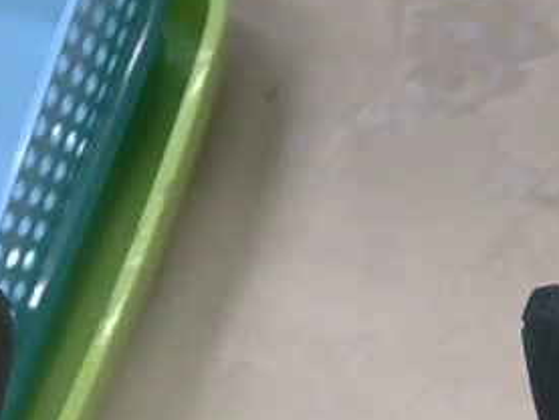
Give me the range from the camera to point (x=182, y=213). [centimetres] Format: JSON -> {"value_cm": 48.5}
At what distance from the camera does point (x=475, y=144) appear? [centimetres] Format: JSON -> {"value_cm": 46.3}
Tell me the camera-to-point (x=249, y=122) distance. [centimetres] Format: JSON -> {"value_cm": 49.2}
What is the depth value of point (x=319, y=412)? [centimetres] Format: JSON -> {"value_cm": 44.3}
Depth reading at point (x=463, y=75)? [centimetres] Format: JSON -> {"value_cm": 47.3}
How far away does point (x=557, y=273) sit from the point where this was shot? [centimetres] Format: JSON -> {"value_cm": 43.7}
